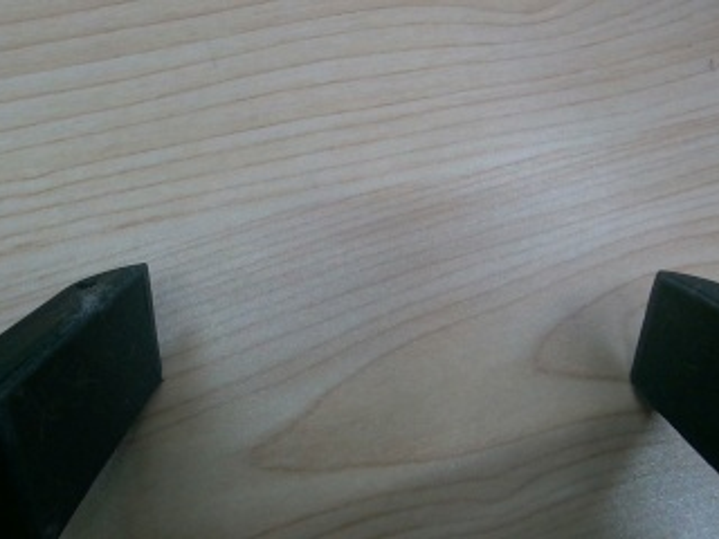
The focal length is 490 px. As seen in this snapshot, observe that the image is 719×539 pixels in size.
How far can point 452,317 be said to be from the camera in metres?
0.10

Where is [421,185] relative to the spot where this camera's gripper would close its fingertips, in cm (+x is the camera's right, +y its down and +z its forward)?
(0.7, -2.7, 0.1)

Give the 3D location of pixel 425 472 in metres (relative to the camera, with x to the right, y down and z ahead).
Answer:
(0.012, 0.037, 0.089)

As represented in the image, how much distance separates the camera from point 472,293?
10.4cm

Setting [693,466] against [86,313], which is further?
[693,466]

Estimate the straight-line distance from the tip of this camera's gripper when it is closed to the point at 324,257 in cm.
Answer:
2.0

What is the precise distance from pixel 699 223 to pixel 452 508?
0.280 ft

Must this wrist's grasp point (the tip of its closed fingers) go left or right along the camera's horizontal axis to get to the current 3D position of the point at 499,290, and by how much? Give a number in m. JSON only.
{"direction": "right", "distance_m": 0.022}

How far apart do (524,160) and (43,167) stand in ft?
0.38

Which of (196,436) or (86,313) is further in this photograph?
(196,436)

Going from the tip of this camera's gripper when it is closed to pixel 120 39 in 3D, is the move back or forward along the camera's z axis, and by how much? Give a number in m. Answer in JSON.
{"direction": "forward", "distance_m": 0.020}

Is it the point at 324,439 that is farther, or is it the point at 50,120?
the point at 50,120

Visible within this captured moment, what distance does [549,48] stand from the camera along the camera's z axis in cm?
13.5

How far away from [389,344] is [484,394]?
2.1 centimetres

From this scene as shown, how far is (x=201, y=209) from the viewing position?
11.1 centimetres

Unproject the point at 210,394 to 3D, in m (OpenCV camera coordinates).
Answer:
(-0.029, 0.024, 0.094)

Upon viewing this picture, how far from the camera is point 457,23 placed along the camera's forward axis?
0.14m

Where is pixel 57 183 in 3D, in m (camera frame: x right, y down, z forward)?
(-0.072, -0.021, 0.114)

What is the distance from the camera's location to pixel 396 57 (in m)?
0.13

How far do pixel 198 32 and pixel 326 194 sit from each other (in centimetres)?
6.5

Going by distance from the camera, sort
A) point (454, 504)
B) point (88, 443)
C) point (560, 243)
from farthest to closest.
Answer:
point (560, 243) > point (454, 504) > point (88, 443)

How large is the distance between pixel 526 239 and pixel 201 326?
73 millimetres

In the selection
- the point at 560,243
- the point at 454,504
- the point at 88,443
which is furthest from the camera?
the point at 560,243

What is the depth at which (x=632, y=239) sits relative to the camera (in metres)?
0.11

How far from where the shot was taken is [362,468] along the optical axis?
0.09 m

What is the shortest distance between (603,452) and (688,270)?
0.151 feet

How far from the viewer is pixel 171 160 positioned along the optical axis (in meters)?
0.12
